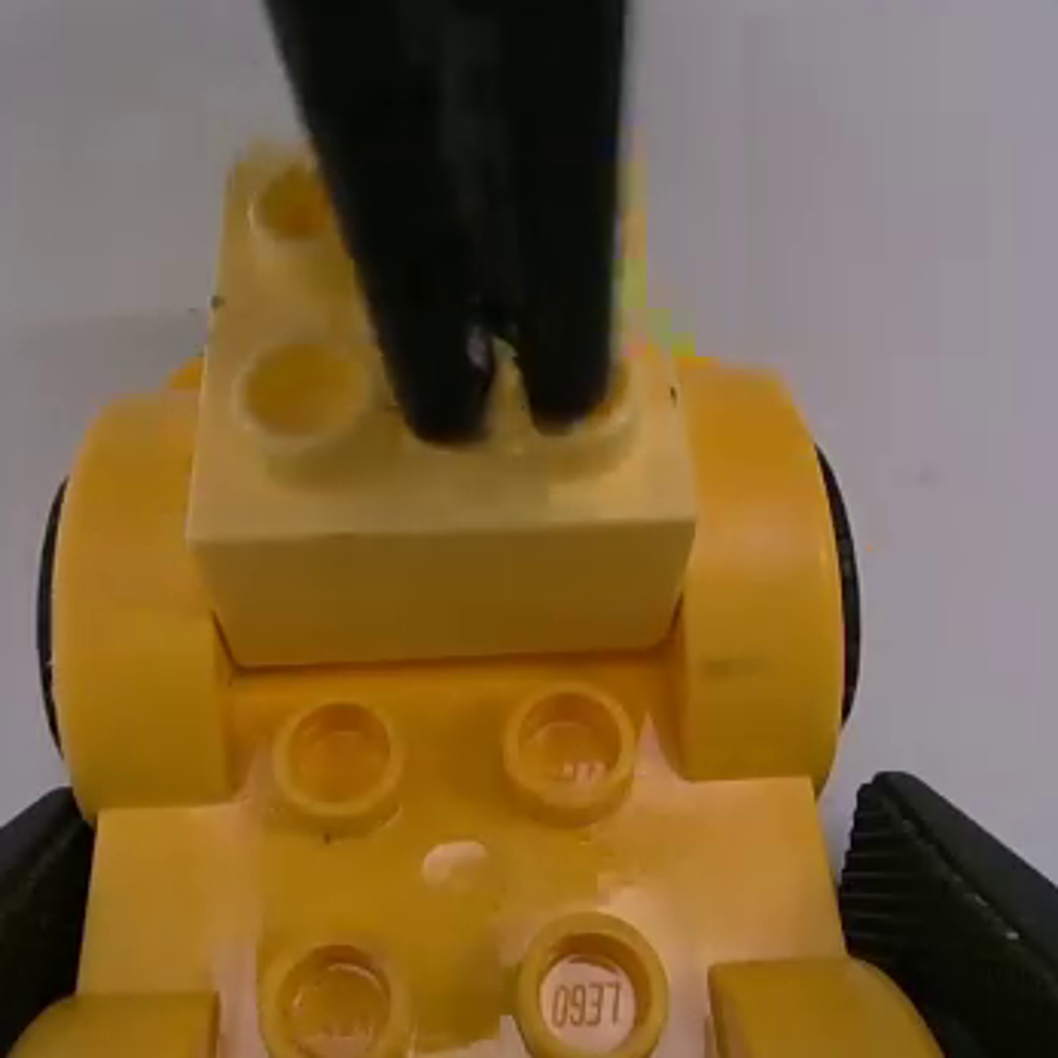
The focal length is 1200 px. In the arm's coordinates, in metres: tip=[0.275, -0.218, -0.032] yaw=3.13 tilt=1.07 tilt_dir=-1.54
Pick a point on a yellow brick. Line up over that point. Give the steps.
Yellow brick: pixel (446, 583)
Spot straight below the gripper: (483, 849)
Offset right in the picture ≈ 0.000 m
Offset up in the picture ≈ 0.009 m
Picture right, in the arm's axes = (cos(yaw), sin(yaw)) = (cos(3.13), sin(3.13)) = (-1.000, 0.012)
Picture up, in the arm's axes = (-sin(yaw), cos(yaw)) = (-0.012, -1.000)
Move = offset right * picture right + offset up * picture up = 0.000 * (-1.000, 0.012) + 0.009 * (-0.012, -1.000) = (0.000, -0.009) m
Target = tip + move = (0.275, -0.218) + (0.000, -0.009) = (0.275, -0.227) m
Distance to move = sqrt(0.000^2 + (-0.009)^2) = 0.009 m
Already lined up (within 0.02 m)? 0.009 < 0.02, so yes
